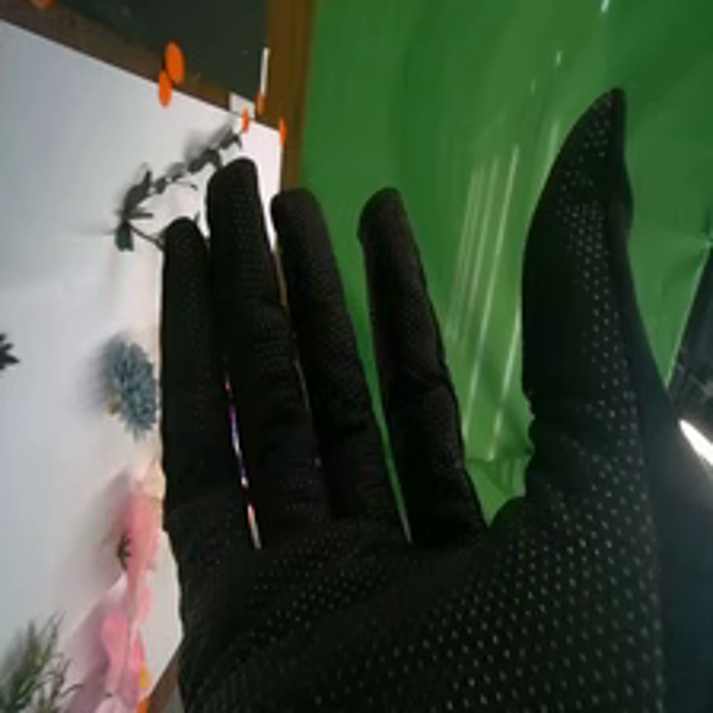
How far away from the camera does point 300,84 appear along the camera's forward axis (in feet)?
1.472

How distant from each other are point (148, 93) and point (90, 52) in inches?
1.57

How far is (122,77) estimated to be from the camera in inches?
8.24

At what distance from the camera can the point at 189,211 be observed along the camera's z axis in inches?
11.17

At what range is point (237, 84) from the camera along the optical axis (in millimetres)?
320

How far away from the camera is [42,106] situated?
0.171m

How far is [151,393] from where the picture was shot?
238 mm

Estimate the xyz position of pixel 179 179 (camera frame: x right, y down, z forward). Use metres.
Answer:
(-0.135, -0.073, 0.268)

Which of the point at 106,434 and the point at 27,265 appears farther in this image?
the point at 106,434

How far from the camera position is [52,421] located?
0.652ft

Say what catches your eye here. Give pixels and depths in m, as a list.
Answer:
- green sprig [33, 666]: 0.211 m
- blue flower [132, 386]: 0.229 m
- dark leafy sprig [179, 179]: 0.268 m

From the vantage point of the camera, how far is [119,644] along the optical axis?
252mm

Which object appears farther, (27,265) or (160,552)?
(160,552)

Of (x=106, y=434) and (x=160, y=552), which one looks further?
(x=160, y=552)

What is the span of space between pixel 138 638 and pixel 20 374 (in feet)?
0.491

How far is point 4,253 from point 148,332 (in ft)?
0.312

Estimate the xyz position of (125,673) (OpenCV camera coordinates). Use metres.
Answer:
(-0.171, 0.131, 0.260)

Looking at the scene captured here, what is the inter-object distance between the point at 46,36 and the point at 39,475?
0.421 feet
